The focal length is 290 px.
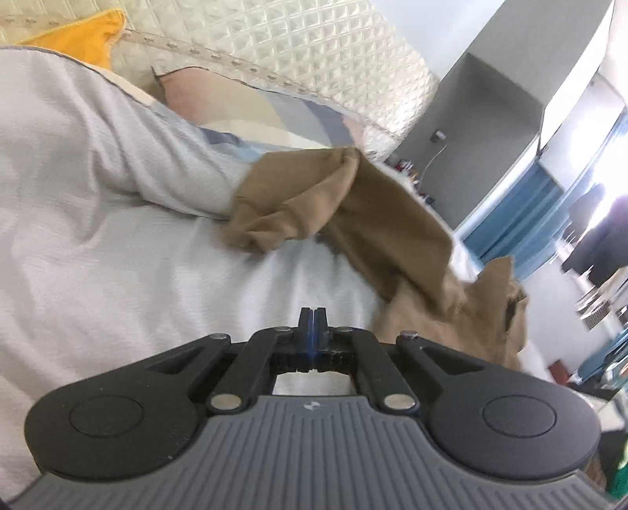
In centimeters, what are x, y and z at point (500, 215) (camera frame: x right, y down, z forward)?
(160.0, -32.3, 220.3)

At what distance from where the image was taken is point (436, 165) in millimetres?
1547

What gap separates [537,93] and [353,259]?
4.382 feet

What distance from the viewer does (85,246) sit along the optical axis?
0.24 m

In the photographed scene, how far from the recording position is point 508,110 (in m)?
1.23

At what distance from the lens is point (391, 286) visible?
1.650ft

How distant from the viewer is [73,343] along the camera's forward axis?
0.576 ft

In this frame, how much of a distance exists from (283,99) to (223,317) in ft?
1.92

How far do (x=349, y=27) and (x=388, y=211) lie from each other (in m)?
0.62

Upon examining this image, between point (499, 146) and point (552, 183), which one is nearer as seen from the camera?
point (499, 146)

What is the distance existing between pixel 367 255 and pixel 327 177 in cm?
18.8

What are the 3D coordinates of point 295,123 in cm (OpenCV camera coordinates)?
(-5.1, -30.1, 64.5)

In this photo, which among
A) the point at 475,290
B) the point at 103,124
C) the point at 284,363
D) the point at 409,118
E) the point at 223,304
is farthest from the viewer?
the point at 409,118

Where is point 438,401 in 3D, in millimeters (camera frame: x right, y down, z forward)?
(29, 35, 59)

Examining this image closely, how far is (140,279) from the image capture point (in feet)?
0.88

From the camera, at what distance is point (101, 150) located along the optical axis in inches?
8.80

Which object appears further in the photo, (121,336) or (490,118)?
(490,118)

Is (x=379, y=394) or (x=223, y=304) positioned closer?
(x=379, y=394)

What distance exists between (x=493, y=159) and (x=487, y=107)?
302mm

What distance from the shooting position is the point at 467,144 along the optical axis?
1423 mm

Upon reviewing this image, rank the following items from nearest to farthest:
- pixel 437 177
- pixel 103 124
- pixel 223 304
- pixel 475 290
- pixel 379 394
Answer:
1. pixel 379 394
2. pixel 103 124
3. pixel 223 304
4. pixel 475 290
5. pixel 437 177

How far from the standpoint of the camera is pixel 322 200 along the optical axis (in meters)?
0.36

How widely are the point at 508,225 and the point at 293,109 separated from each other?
90.31 inches
